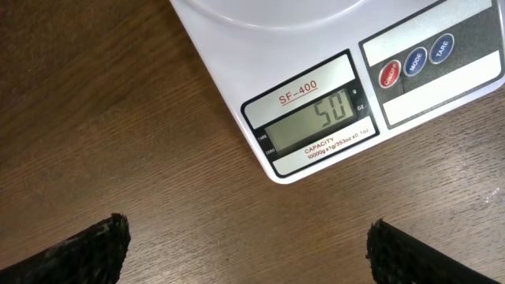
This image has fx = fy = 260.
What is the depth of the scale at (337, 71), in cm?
15.0
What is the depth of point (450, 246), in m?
0.192
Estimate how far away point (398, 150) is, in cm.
17.4
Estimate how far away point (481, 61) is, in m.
0.140
